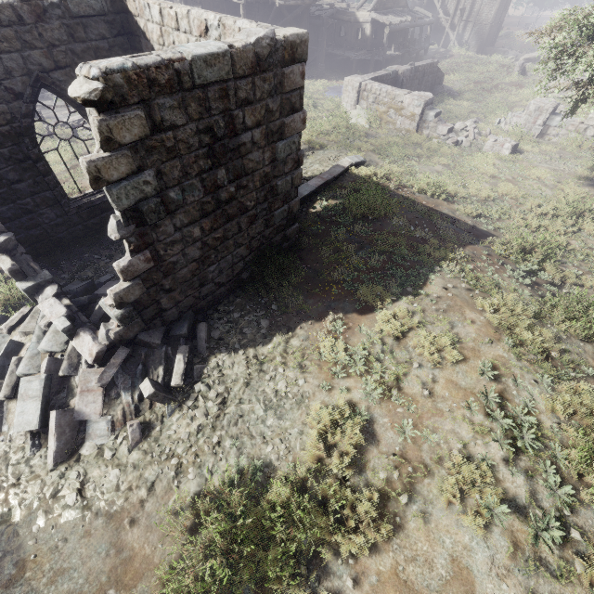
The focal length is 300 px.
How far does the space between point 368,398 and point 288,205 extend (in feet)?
16.8

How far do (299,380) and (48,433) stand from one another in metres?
4.47

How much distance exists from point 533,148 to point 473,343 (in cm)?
1707

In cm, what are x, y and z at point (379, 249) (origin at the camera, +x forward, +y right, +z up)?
(803, 222, 129)

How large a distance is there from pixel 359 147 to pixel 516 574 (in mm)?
15128

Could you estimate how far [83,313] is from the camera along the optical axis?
604 centimetres

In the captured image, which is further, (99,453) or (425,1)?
(425,1)

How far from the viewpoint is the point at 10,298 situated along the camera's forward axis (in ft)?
23.3

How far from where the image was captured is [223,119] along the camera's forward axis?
4996 mm

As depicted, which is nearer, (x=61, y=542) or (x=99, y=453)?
(x=61, y=542)

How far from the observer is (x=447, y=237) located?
8.85 meters

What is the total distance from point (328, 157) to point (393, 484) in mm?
12599

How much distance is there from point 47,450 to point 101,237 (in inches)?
270

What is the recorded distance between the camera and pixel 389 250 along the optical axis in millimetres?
8008

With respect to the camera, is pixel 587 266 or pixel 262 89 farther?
pixel 587 266

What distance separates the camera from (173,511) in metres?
4.49

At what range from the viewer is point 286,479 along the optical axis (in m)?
4.79

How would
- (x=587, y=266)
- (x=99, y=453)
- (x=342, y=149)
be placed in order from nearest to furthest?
(x=99, y=453) → (x=587, y=266) → (x=342, y=149)

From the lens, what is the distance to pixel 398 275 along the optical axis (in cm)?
705

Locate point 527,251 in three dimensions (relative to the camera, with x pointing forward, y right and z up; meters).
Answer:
(8.98, 6.98, 1.36)

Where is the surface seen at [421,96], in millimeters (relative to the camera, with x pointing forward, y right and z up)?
(17516, 7362, 11850)

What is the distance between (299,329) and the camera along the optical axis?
682 cm

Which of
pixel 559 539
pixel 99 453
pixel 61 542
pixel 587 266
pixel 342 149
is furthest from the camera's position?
pixel 342 149
